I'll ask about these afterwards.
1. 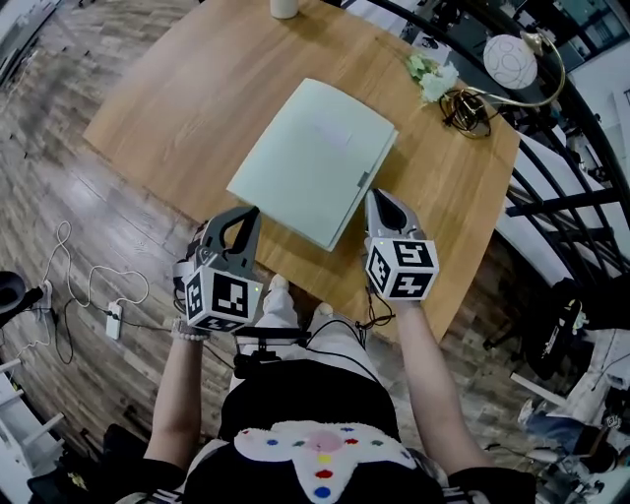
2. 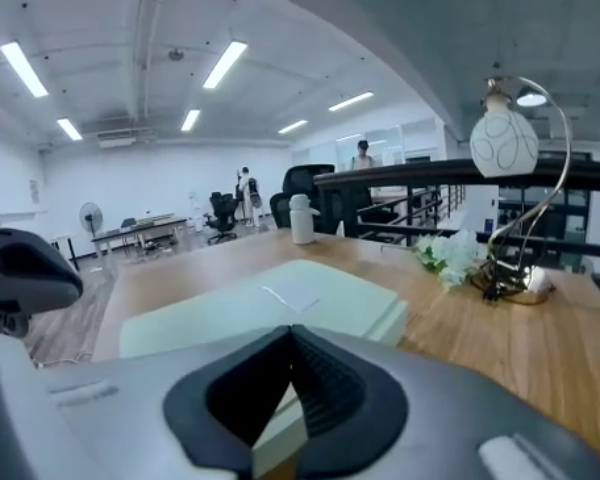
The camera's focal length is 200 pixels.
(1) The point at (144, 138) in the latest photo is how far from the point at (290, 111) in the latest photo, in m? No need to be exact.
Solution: 4.2
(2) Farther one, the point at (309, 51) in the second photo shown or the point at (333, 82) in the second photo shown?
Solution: point at (333, 82) in the second photo shown
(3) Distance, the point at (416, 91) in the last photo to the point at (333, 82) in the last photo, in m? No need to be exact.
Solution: 2.8
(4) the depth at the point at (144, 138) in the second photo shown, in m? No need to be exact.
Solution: 3.9
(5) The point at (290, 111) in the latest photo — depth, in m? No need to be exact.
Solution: 5.3
